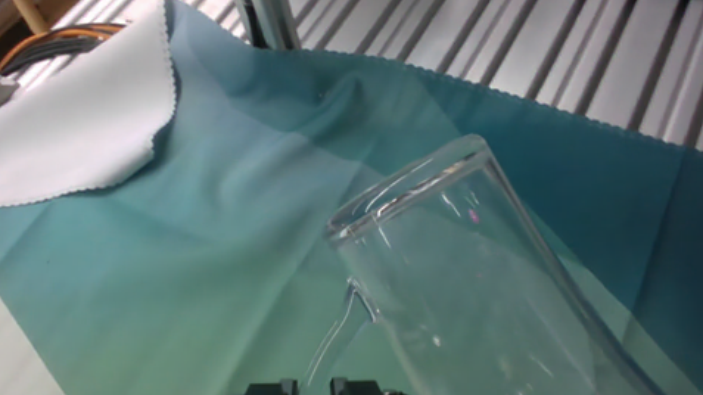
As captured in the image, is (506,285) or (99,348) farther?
(99,348)

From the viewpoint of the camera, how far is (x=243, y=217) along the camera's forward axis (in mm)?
514

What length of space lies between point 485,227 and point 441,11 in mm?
262

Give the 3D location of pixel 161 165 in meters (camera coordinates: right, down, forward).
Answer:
(-0.162, -0.027, 0.561)

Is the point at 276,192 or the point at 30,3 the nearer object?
the point at 276,192

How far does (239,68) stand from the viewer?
56.9 cm

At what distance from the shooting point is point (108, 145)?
0.580 metres

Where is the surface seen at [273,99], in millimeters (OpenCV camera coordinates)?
(-68, -85, 576)

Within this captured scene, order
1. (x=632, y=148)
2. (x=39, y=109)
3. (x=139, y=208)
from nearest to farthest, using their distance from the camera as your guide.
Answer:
(x=632, y=148) < (x=139, y=208) < (x=39, y=109)

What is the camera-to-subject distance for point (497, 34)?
592mm

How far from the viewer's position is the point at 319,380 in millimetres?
426

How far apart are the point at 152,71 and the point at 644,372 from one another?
0.466 m

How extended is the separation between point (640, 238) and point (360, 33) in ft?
1.016

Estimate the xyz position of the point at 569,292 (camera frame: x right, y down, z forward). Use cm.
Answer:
(13.5, 5.9, 42.0)

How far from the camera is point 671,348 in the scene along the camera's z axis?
15.99 inches

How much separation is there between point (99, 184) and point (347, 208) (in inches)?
8.56

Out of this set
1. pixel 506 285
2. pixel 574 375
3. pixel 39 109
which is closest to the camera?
pixel 574 375

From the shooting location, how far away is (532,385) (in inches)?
14.84

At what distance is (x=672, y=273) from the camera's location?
0.434 metres

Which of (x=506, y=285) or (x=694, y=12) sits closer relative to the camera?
(x=506, y=285)

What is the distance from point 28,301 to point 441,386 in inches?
12.60

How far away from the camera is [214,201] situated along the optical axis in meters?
0.528

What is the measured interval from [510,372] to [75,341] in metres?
0.303
